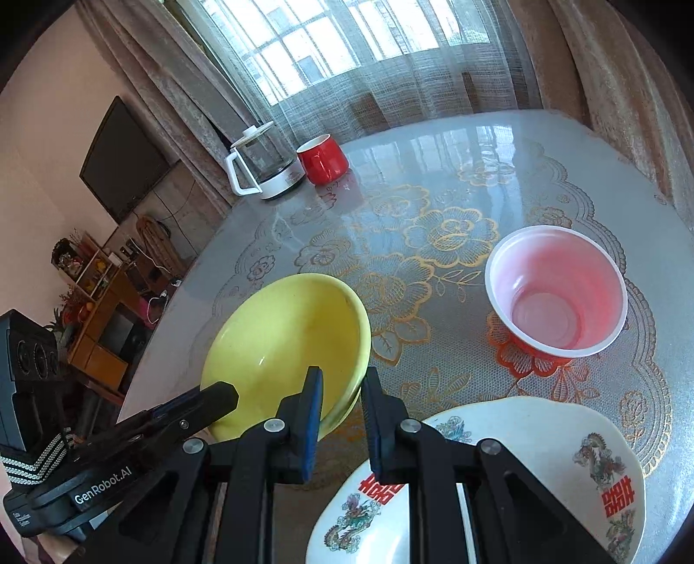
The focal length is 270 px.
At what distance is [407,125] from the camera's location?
57.1 centimetres

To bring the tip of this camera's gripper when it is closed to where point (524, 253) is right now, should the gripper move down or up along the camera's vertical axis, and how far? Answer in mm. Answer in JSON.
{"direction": "up", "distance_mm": 76}

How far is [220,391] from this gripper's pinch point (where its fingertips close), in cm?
7.2

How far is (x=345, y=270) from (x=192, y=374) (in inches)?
10.13

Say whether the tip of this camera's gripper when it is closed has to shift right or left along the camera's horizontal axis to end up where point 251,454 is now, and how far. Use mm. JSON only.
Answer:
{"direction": "left", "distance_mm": 26}

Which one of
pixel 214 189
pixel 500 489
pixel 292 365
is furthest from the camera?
pixel 214 189

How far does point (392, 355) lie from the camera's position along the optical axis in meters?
0.22

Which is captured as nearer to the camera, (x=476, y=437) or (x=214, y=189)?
(x=476, y=437)

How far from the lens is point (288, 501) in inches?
6.83

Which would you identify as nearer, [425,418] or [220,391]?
[220,391]

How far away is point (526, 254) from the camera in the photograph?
175 mm

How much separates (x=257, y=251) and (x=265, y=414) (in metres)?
0.35

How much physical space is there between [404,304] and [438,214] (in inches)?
5.64

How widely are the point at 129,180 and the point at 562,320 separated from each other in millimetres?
2005

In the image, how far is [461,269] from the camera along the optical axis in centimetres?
24.5

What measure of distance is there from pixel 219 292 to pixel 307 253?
178 millimetres

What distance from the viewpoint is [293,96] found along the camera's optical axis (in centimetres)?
75.1

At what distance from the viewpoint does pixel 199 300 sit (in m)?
0.45

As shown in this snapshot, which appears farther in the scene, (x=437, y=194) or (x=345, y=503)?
(x=437, y=194)

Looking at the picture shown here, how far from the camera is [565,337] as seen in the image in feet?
0.51

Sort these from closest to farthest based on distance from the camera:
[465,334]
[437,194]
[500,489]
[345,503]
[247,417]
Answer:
[500,489] → [345,503] → [247,417] → [465,334] → [437,194]

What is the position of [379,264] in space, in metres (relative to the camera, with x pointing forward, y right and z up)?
(0.299, 0.043, 0.044)

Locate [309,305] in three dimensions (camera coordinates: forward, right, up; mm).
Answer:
(176, -21, -2)

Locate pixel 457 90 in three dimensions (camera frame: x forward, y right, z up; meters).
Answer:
(0.617, 0.391, 0.716)

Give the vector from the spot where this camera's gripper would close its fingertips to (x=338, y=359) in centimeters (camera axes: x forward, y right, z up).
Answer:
(2.9, -0.3, 0.3)

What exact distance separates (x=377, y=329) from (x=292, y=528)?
0.643 ft

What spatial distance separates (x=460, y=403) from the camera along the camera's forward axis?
17.3 centimetres
